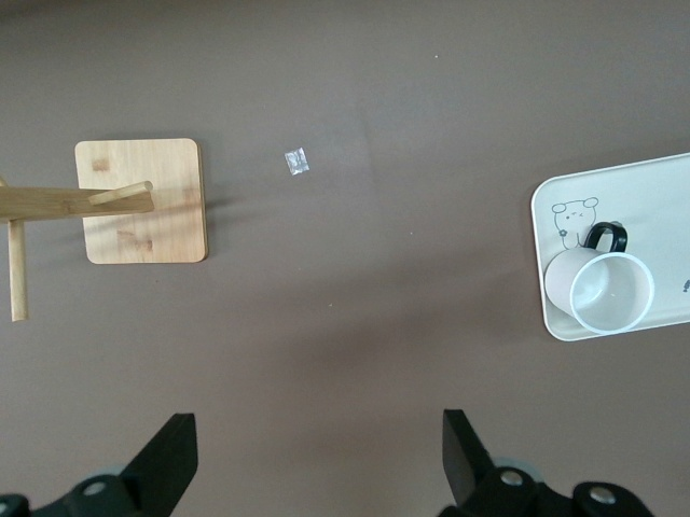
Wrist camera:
**how far pixel (428, 243) from pixel (639, 292)
Answer in metres. Use a full sentence.**
The real-world distance between pixel (428, 243) and pixel (639, 292) is approximately 0.251 meters.

**Say which is more distant from the camera: pixel (484, 455) or pixel (428, 243). Use a full sentence.**
Between pixel (484, 455) and pixel (428, 243), the more distant from the lens is pixel (428, 243).

**depth from camera for pixel (639, 292)
Answer in metres. Use a full sentence.**
Seen from the camera, pixel (639, 292) lies at a depth of 0.483 meters.

**How far away does pixel (68, 50) sit from the point where this was shot (metres)? Use a full sentence.**
As far as I can tell, pixel (68, 50) is 0.522 meters from the camera.

**Estimate the distance between the camera and pixel (105, 337). Answer in metres. Use a full sentence.**
Pixel (105, 337) sits 0.580 meters from the camera.

**Where along the depth axis is pixel (161, 311), counting from the camera (metres)? Use a full sentence.**
Pixel (161, 311) has a depth from the camera of 0.572 meters.

**Pixel (498, 144) — depth (metres)? Use a full sentence.**
From the viewpoint of this photo, pixel (498, 144) is 0.526 meters away.

